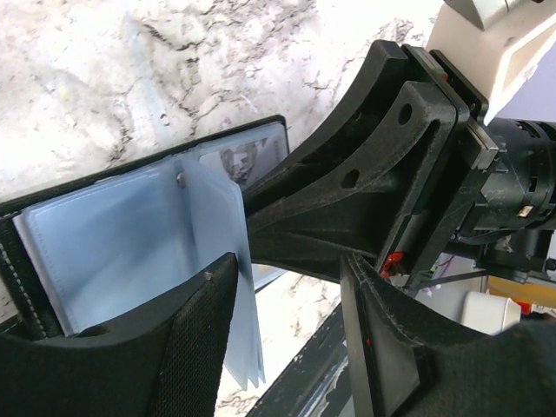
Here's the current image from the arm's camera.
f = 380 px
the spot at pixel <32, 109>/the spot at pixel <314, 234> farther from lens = spot at pixel <314, 234>
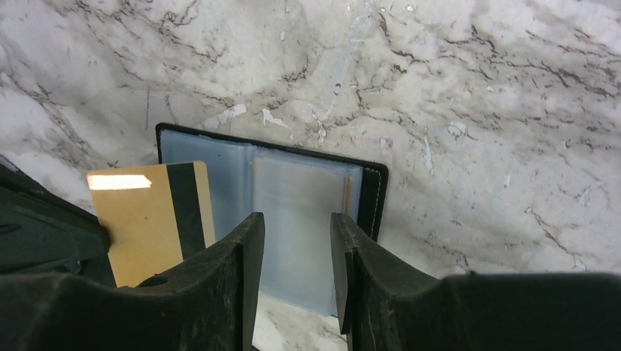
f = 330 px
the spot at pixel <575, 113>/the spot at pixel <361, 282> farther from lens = spot at pixel <575, 113>
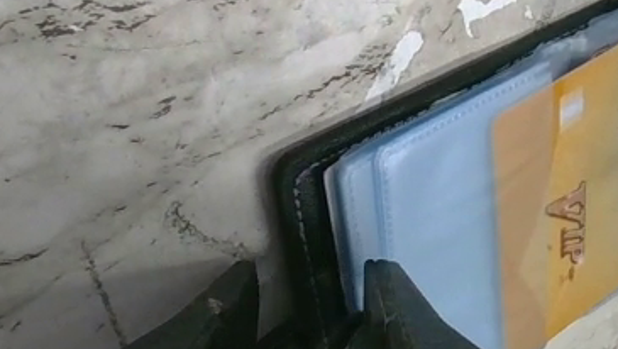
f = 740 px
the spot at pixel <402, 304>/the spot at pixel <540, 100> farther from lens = spot at pixel <540, 100>
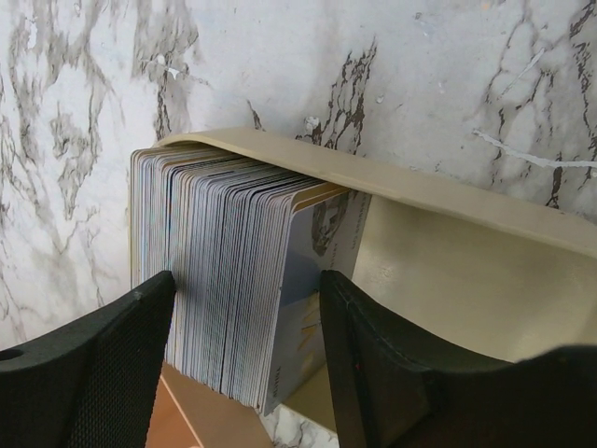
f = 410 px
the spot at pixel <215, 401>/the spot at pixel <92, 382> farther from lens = spot at pixel <215, 401>
